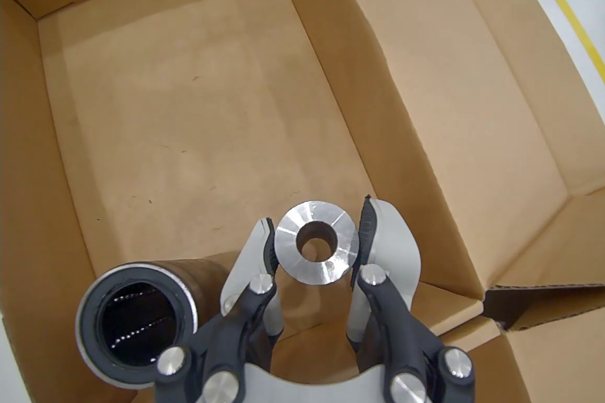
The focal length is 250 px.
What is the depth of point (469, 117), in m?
0.149
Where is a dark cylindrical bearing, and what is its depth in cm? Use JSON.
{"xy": [139, 319], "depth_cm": 11.0}
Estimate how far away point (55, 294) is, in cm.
12.9
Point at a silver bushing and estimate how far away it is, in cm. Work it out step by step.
Location: (291, 239)
Edge pixels: (312, 285), (320, 201)
Span in the image = sqrt((320 - 312)^2 + (285 - 201)^2) = 84 px
Actual span ≈ 3.8 cm
Distance = focal length * actual span / span in the image = 250 * 3.8 / 84 = 11.3 cm
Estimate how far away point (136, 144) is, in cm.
17.4
